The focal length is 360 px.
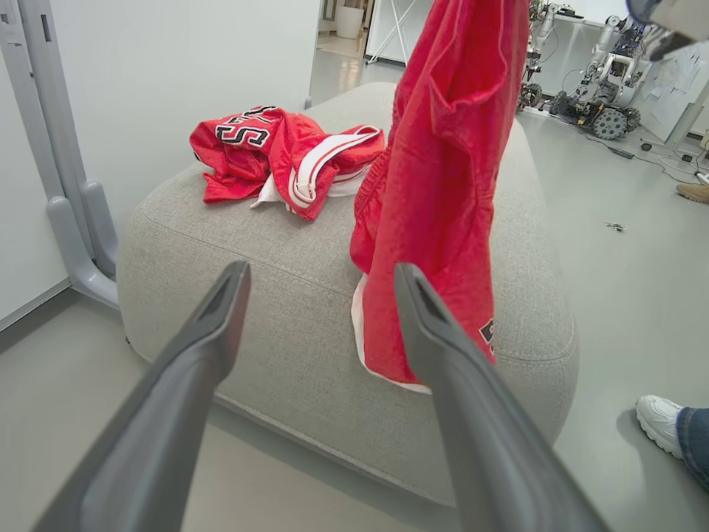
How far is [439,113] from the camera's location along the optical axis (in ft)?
0.632

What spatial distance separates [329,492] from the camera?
0.515 meters

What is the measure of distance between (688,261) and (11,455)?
1.947m

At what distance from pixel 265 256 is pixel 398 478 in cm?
29.6

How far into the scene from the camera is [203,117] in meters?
0.825

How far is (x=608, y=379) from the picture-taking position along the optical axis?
0.828 m

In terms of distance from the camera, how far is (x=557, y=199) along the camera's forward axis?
63.39 inches

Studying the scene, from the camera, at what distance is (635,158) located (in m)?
2.496

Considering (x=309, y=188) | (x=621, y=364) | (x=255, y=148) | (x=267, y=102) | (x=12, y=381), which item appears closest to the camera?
(x=309, y=188)

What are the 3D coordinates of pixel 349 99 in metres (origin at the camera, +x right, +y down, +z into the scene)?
(-0.010, -0.434, 0.922)

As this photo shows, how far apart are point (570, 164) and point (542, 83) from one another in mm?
1880

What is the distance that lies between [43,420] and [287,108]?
1.114 meters

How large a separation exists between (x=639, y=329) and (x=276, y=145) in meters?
1.057

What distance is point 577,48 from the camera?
10.606 ft

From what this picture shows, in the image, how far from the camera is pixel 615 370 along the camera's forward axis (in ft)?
2.806

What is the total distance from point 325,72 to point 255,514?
11.548 feet

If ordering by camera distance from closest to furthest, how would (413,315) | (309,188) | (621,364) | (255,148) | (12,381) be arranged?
1. (413,315)
2. (309,188)
3. (255,148)
4. (12,381)
5. (621,364)

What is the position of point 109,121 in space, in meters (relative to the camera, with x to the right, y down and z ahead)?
(-0.437, -0.260, 0.584)

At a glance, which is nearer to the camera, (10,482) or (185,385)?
(185,385)

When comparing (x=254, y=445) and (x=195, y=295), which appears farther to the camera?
(x=254, y=445)

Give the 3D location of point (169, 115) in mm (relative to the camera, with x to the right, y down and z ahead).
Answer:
(-394, -324, 718)

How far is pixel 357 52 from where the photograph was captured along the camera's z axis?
4.355m

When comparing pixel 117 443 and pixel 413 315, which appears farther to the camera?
pixel 413 315
